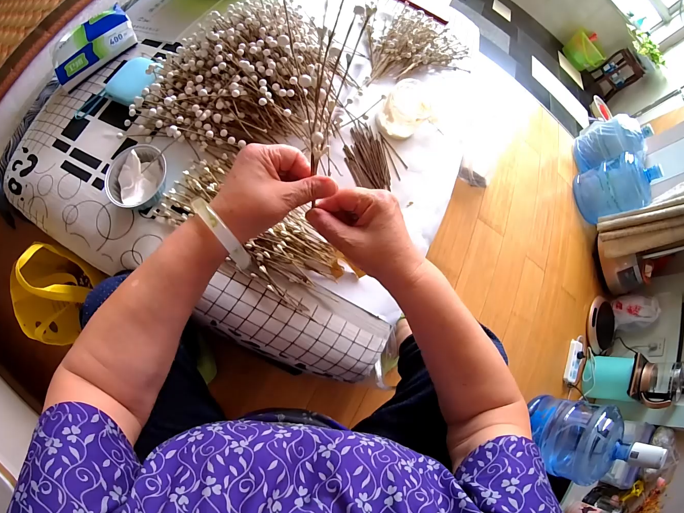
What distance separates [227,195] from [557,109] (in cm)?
193.8

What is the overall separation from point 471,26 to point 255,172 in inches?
30.55

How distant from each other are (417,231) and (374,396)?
1.740 ft

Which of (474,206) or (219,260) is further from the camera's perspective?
(474,206)

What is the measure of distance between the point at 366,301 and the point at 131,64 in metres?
0.497

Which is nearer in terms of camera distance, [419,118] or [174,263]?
[174,263]

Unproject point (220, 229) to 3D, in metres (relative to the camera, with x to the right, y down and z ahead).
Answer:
(-0.096, -0.022, 0.236)

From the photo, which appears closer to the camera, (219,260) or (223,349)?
(219,260)

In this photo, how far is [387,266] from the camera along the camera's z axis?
0.279 m

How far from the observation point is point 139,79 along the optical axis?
0.331 meters

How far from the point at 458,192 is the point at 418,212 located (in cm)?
59.3

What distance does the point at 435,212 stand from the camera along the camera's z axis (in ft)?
1.483

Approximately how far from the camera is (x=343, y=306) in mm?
383

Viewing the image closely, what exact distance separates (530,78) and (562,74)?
2.180 ft

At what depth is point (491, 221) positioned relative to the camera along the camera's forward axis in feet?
3.230

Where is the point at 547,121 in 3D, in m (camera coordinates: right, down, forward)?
(1.038, -0.682, 1.229)

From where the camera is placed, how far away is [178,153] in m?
0.351

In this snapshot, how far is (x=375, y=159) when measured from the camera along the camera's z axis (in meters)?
0.431

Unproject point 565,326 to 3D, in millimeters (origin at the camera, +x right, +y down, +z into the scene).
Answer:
(924, 275, 1033)

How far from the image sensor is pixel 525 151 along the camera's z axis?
3.689 feet

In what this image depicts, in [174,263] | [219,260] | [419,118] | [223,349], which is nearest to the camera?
[174,263]

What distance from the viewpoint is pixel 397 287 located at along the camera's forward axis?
0.287m

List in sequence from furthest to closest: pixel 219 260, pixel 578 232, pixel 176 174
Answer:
1. pixel 578 232
2. pixel 176 174
3. pixel 219 260
